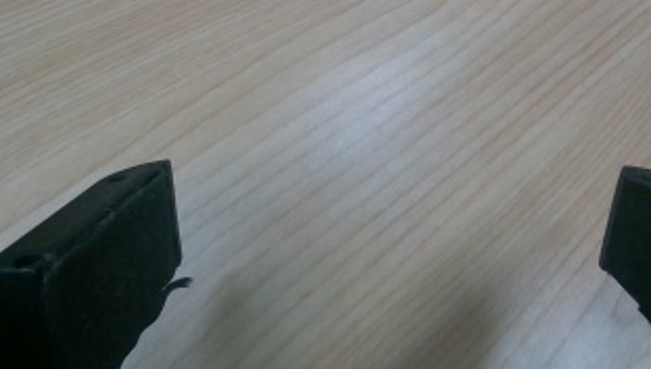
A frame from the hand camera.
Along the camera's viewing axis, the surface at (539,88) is 148 mm out.
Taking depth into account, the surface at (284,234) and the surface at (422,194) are 41 mm apart.
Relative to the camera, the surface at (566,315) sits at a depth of 116 mm.
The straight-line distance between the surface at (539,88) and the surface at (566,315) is 75 mm.
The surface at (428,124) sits 140 mm from the camera.
